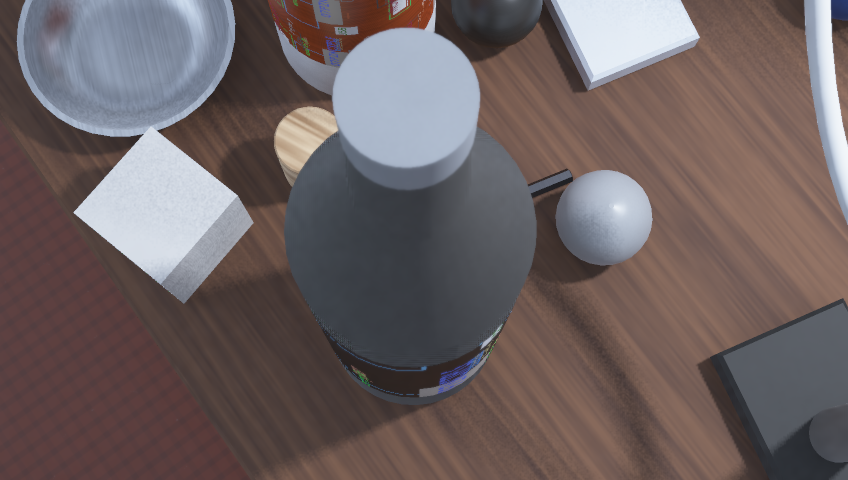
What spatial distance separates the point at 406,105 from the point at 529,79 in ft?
1.078

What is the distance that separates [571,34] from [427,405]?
18.6cm

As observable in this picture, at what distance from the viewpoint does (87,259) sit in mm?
1232

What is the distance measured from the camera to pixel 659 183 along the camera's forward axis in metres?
0.543

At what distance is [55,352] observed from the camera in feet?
3.968

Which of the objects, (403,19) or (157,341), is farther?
(157,341)

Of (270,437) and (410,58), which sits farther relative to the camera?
(270,437)

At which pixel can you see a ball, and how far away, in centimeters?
[604, 217], 49.5 centimeters

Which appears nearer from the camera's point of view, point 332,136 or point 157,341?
point 332,136

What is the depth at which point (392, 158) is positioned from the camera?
0.231m

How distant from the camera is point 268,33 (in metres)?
0.559

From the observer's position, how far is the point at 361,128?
233mm

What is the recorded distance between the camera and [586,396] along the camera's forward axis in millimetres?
520

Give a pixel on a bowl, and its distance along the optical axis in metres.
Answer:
(124, 59), 0.551 metres

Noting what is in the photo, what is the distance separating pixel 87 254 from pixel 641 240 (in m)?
0.859

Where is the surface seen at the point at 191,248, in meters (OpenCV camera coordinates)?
(-0.098, 0.004, 0.484)

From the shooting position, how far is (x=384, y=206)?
26.6 centimetres

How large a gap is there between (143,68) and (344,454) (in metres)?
0.206

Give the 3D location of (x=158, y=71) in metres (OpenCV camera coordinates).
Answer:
(-0.127, -0.080, 0.550)
